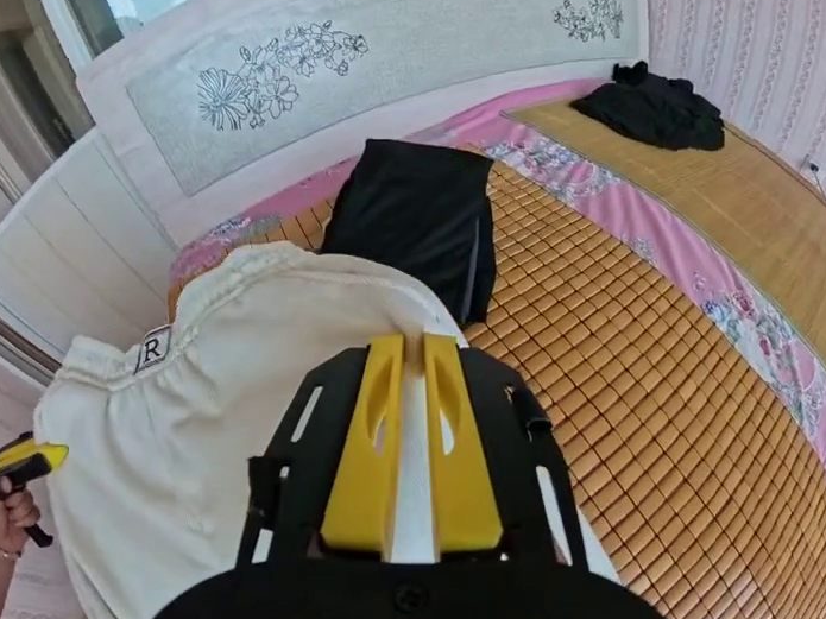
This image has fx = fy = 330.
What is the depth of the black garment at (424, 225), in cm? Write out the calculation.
Real size ≈ 24.0 cm
Edges: (336, 197), (493, 247)
Size in the image = sqrt((493 - 336)^2 + (247 - 197)^2) = 165 px
Distance = focal length * real size / size in the image = 330 * 24.0 / 165 = 48.0 cm
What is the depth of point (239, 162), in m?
0.624
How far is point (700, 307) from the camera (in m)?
0.380
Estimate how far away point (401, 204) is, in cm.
44.1
